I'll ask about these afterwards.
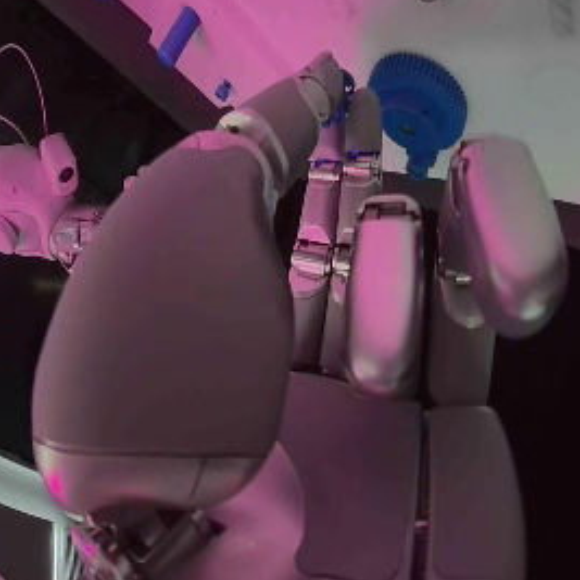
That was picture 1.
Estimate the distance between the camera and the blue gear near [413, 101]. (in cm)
12.5
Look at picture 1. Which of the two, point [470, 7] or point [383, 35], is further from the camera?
point [383, 35]
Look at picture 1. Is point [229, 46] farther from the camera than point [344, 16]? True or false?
true
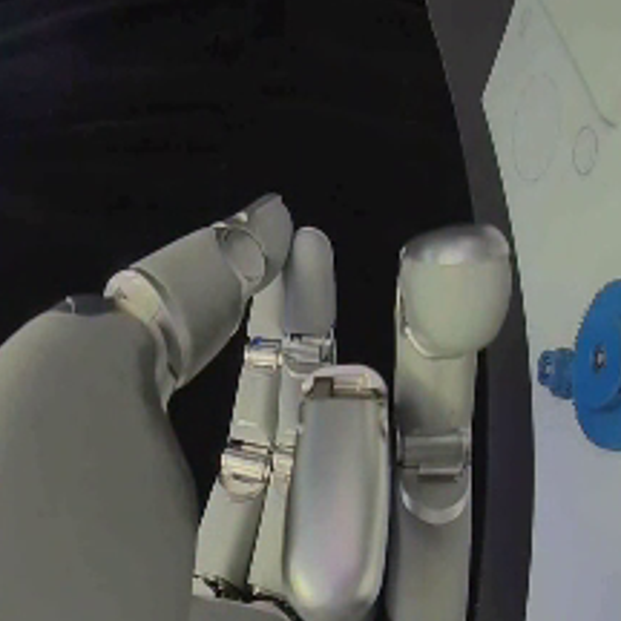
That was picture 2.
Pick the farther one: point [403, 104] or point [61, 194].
point [403, 104]
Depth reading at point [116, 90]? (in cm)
79.9
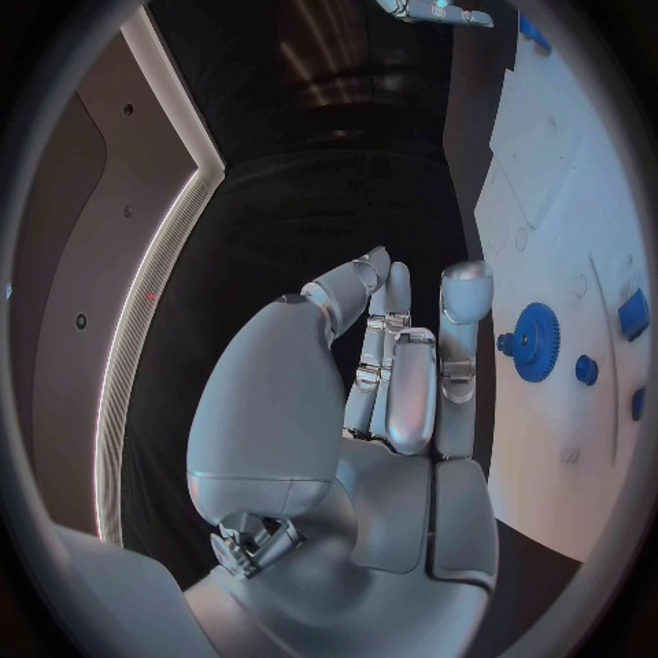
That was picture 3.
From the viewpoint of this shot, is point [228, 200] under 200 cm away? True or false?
true
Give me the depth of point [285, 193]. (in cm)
91.8
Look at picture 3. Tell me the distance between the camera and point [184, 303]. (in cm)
87.5
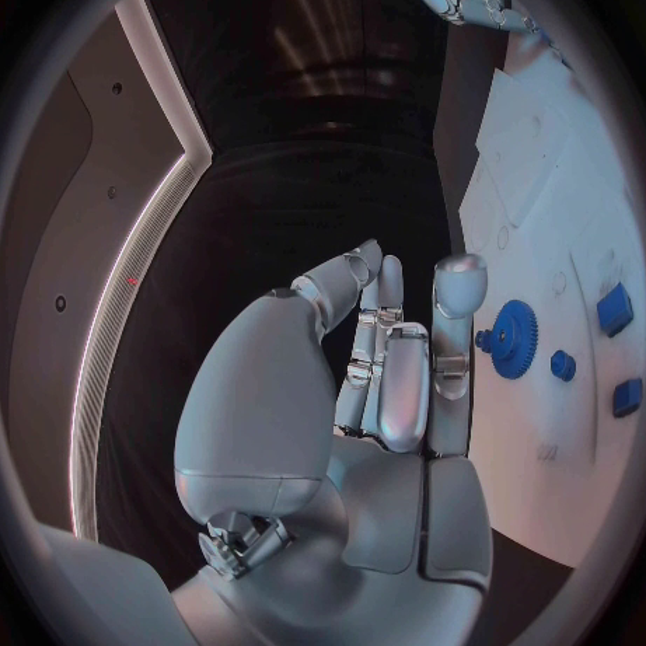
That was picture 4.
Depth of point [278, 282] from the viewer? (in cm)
71.5
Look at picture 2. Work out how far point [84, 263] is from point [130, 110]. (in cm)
32.7
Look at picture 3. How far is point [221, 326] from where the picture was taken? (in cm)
75.6
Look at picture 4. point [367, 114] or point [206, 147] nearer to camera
point [367, 114]
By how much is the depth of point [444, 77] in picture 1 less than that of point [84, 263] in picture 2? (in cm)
52.0
